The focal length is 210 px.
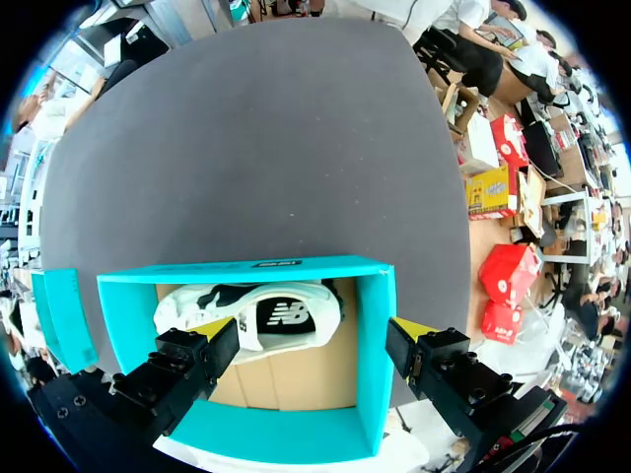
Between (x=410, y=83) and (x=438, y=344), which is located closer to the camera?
(x=438, y=344)

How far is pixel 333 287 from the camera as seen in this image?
304 mm

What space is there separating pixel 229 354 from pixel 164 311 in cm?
22.8

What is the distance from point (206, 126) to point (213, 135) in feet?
0.101

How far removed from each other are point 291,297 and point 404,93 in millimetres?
432

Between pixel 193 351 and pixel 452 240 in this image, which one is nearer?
pixel 193 351

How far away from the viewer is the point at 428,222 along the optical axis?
315 mm

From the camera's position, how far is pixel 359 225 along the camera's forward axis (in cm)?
31.2

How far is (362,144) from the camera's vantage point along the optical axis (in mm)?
314

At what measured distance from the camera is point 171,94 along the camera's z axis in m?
0.309

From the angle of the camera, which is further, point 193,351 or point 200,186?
point 200,186

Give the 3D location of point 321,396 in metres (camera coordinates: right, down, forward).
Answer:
(0.015, 0.280, 0.299)

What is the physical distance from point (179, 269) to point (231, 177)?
0.539 ft

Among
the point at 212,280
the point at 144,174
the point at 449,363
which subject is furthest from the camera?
the point at 144,174

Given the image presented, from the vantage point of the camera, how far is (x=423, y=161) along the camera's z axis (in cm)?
31.6

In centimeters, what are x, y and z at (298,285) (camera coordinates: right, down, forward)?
(-1.8, 5.0, 23.2)

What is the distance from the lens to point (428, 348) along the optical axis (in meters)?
0.062

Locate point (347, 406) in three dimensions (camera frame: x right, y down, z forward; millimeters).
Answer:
(64, 313, 300)

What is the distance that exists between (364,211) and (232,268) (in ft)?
0.679

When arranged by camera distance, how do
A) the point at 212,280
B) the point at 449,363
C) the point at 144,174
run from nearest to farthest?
the point at 449,363, the point at 212,280, the point at 144,174

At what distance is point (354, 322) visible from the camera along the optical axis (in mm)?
307

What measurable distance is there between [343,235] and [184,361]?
0.904 ft

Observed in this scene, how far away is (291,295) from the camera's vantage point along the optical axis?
221 millimetres
